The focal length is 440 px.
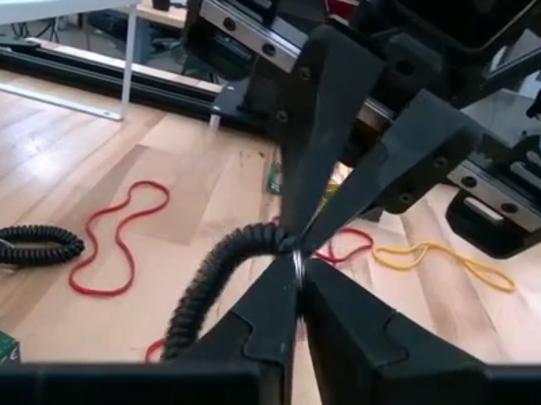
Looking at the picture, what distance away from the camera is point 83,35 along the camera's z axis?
261.0 centimetres

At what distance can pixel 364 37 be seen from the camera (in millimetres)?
173

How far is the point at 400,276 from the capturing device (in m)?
0.350

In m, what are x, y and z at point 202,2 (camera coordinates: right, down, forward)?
(-0.028, -0.084, 0.182)

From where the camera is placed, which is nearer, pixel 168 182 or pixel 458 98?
pixel 458 98

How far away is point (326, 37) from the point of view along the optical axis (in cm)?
15.7

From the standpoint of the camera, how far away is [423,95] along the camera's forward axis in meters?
0.157

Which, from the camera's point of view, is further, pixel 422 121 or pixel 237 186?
pixel 237 186

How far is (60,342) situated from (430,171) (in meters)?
0.193

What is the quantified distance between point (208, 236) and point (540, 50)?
17.02 inches

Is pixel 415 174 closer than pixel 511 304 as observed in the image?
Yes

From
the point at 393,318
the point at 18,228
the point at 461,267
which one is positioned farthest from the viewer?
the point at 461,267

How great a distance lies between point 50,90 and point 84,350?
400mm

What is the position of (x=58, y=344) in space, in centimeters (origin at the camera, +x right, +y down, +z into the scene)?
(-10.7, 7.2, 21.7)

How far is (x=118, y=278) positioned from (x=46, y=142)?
0.203m

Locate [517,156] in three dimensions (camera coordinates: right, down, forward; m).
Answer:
(0.100, -0.019, 0.179)

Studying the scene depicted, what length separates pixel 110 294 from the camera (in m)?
0.255

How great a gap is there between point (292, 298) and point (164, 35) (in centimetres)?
272.9

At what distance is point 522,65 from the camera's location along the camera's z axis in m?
0.501

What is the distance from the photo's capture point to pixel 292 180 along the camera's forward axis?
0.509 ft

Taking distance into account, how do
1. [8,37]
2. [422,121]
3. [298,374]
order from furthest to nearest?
[8,37]
[298,374]
[422,121]

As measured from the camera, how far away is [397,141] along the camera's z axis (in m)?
0.157

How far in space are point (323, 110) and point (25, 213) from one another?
0.805 ft
